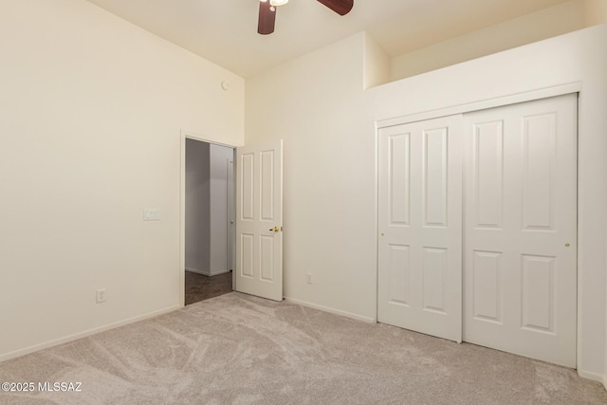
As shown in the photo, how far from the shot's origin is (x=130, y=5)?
107 inches

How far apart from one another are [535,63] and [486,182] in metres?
0.97

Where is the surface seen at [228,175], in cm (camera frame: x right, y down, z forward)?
(-140, -49, 537)

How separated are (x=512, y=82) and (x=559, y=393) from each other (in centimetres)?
224

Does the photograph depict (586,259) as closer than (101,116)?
Yes

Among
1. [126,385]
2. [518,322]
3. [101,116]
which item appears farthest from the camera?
[101,116]

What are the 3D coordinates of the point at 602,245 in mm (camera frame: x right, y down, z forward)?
(2057, 293, 1990)

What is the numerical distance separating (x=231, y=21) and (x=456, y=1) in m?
2.15

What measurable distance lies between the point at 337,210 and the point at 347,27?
6.38 feet

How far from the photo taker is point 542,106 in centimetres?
226

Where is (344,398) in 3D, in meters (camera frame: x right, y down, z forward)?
(0.26, 1.23, 1.82)

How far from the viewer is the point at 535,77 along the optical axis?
2.25 metres

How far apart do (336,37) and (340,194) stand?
1752 mm

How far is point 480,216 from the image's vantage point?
8.27 ft

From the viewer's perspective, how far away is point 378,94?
9.87ft

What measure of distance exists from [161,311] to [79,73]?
2.52 metres

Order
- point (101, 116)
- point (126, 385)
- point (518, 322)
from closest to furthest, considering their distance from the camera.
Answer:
point (126, 385), point (518, 322), point (101, 116)

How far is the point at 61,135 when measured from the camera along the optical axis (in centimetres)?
253

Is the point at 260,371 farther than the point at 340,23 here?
No

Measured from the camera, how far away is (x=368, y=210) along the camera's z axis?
3.05m

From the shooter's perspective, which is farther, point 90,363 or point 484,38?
point 484,38

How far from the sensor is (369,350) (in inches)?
95.6

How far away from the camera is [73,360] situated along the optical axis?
2.24 metres
